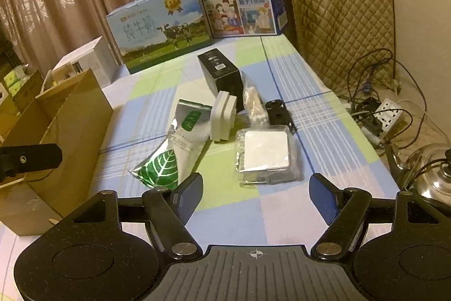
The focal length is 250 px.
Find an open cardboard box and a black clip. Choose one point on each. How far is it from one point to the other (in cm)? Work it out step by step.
Open cardboard box: pixel (75, 118), depth ≈ 37.2 cm
Black clip: pixel (277, 111), depth ≈ 38.4 cm
Offset across the image ≈ 37.2 cm
Depth offset = 38.4 − 37.2 = 1.2 cm
Straight-line distance = √(offset across the image² + depth offset²) = √(37.2² + 1.2²) = 37.2 cm
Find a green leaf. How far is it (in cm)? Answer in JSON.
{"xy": [171, 151], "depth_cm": 33.5}
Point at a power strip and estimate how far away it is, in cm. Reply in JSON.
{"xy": [386, 111], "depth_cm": 69.1}
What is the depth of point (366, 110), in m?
0.773
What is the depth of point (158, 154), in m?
0.331
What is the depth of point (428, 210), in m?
0.066
